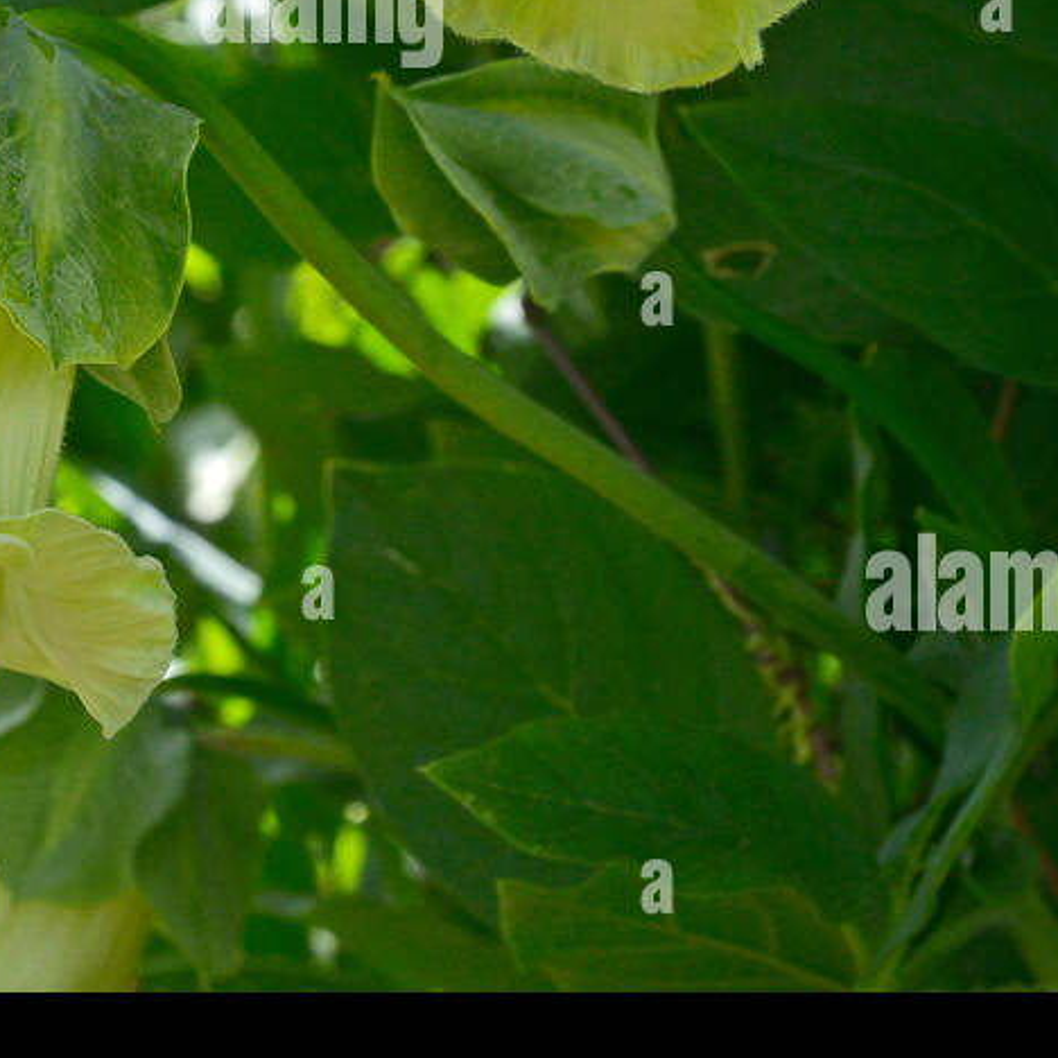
Operator: How wide is the vine stem at x=489, y=389, for grasping purposes in centimeters? Just the number.
Robot: 0.4
Operator: Need depth of the vine stem at x=489, y=389 from the camera. Give it in centimeters. Just the number.
Robot: 39.4
